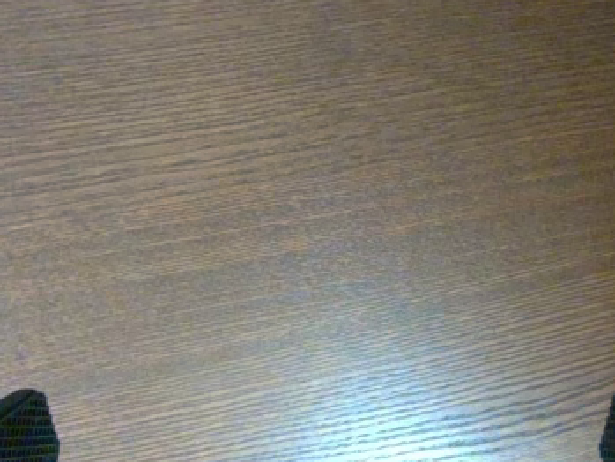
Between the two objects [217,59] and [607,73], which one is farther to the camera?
[607,73]

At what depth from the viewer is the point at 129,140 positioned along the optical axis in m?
0.276

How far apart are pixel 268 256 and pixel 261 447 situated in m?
0.097

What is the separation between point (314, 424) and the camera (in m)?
0.298

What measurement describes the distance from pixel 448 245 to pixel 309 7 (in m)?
0.143

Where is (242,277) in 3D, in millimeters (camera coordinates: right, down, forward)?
(-32, 23, 288)

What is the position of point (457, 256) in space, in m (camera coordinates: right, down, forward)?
(0.081, 0.014, 0.305)

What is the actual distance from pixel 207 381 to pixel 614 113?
0.873ft

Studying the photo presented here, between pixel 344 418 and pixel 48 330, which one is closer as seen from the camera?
pixel 48 330

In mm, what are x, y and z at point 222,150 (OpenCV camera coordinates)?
(-41, -40, 283)

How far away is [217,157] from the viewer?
28.3 centimetres

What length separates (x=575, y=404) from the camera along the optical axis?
322 mm

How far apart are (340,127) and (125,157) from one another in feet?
0.350

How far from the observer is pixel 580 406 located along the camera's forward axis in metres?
0.323

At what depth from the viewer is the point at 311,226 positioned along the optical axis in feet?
0.958

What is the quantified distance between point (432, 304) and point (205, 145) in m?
0.144

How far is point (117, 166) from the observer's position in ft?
0.904

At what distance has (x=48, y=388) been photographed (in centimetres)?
27.7

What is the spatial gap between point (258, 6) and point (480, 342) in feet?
0.694

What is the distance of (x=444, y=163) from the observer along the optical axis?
301 millimetres
